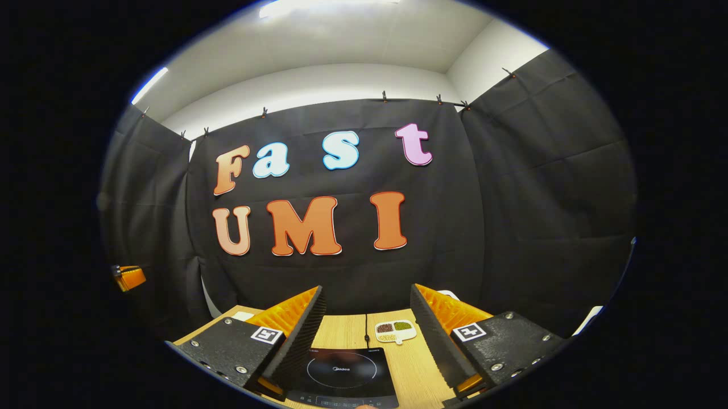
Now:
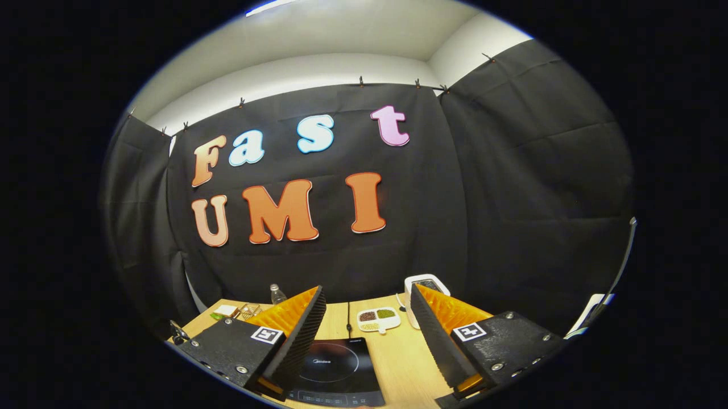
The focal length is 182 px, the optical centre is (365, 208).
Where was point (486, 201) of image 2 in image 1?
[503, 221]
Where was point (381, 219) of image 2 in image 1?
[403, 237]
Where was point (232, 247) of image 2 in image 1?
[254, 258]
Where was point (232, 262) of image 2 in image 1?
[252, 271]
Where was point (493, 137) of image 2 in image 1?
[512, 157]
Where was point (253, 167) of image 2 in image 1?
[278, 181]
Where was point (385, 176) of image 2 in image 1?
[408, 195]
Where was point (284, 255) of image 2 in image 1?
[306, 268]
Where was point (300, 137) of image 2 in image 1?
[325, 153]
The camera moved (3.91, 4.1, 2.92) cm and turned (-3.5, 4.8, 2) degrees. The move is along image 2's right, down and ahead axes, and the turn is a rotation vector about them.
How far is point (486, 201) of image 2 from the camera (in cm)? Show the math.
Same point in image 1: (503, 221)
Lens distortion: too large to triangulate
Depth by eye ≈ 74.9 cm
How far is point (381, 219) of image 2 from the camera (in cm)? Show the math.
Same point in image 1: (403, 237)
Lens distortion: small
With the camera's turn undone = (403, 237) rotated by (3.5, -4.8, -2) degrees = (388, 224)
Shift in x = 388 − 381 = 7 px, too small to triangulate
Depth by eye ≈ 81.8 cm
